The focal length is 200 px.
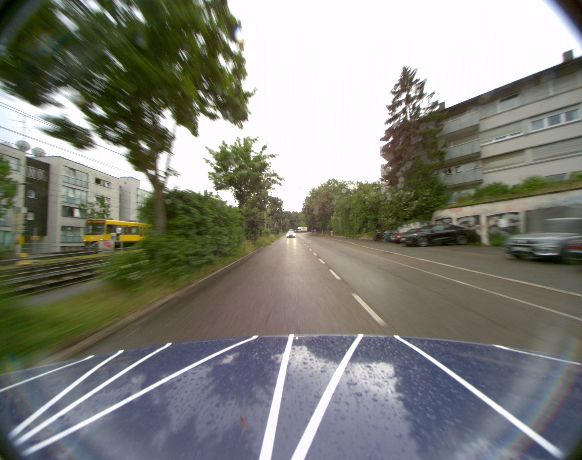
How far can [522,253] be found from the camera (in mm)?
7819

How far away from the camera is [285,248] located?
18.6 m

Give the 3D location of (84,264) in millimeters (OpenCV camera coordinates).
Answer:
(-12970, 1983, 12798)

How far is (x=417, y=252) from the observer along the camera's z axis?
13549mm

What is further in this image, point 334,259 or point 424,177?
point 424,177

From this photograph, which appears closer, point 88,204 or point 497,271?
point 497,271

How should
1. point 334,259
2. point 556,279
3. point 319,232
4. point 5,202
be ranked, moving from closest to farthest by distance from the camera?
1. point 556,279
2. point 334,259
3. point 5,202
4. point 319,232

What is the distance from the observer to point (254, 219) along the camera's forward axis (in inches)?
705

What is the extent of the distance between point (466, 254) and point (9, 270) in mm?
16121

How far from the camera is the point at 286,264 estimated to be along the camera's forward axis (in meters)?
10.1

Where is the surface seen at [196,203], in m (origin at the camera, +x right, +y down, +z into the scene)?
(-3.52, -1.07, 7.51)

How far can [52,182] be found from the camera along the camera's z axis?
26852mm

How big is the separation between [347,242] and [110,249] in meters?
23.0

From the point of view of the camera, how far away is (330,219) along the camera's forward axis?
49507 millimetres

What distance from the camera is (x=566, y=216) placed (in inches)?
401

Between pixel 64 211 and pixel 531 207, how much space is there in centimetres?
4702

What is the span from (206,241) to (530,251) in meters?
12.1

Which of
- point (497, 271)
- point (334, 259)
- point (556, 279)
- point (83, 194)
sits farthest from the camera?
point (83, 194)

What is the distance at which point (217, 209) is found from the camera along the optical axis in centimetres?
922

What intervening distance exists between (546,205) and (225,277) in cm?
1664

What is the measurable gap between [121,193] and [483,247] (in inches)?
2029

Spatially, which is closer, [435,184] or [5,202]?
[435,184]

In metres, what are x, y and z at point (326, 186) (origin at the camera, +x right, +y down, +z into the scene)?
(9.16, -12.22, 54.25)
